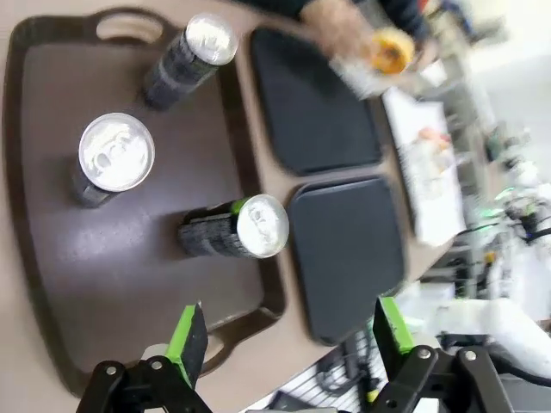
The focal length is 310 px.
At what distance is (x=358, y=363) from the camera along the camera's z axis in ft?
2.476

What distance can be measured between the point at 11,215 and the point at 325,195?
0.433 meters

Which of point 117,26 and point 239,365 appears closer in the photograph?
point 117,26

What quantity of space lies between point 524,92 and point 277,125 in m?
2.737

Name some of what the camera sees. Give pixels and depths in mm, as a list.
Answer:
- cans (258,226): 253 mm

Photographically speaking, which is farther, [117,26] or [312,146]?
[312,146]

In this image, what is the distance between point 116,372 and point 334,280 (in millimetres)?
435

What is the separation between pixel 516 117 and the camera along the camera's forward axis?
1993 mm

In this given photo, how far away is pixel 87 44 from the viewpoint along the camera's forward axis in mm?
267

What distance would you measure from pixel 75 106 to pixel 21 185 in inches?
3.84

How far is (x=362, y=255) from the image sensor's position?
55.3cm

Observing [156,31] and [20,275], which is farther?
[156,31]

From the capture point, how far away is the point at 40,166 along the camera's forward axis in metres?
0.235

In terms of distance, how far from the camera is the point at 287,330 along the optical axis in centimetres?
42.3

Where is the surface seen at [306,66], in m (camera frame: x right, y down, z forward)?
(0.056, -0.255, 0.510)

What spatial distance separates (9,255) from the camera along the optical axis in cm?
20.9

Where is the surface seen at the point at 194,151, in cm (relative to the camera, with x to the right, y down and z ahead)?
(-9.4, -6.9, 35.0)

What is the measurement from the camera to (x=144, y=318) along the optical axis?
0.291 m
